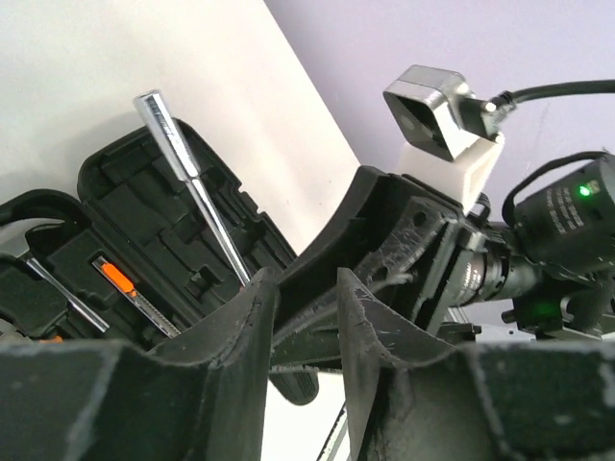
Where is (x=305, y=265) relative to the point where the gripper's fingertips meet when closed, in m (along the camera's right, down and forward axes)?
(-0.001, 0.001, 0.060)

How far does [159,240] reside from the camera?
0.351 m

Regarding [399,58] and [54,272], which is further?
[399,58]

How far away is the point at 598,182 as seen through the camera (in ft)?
0.615

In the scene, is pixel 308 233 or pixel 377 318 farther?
pixel 308 233

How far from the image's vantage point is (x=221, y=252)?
1.283 feet

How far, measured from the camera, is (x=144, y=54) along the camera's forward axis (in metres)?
0.429

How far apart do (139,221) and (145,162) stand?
68mm

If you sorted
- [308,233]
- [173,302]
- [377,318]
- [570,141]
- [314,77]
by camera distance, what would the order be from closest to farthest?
[377,318] < [173,302] < [308,233] < [570,141] < [314,77]

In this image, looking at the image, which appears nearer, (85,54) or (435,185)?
(435,185)

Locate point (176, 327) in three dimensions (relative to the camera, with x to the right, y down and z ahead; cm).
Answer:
(-12.0, 8.5, 33.2)

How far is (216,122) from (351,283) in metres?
0.413

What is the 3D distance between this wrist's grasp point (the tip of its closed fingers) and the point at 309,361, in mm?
70

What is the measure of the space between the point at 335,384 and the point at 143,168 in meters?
0.350

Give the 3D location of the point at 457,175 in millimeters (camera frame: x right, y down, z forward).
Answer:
(75, -28, 189)

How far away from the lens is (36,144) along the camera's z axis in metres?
0.318

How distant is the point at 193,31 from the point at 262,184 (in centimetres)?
22.7

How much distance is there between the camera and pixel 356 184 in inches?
8.74

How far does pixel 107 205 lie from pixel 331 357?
24.7cm

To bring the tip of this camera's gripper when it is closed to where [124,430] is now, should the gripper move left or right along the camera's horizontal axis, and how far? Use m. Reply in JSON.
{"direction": "left", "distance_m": 0.017}

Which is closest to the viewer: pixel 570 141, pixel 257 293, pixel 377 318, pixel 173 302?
pixel 377 318

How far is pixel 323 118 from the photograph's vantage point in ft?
2.212

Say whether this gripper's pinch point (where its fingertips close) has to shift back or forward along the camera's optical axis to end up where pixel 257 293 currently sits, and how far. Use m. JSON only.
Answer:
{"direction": "back", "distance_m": 0.035}

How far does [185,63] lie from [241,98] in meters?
0.088

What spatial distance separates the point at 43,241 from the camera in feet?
0.924

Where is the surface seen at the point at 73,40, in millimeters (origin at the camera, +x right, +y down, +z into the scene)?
(-238, -191, 371)

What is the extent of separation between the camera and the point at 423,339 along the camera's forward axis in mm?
78
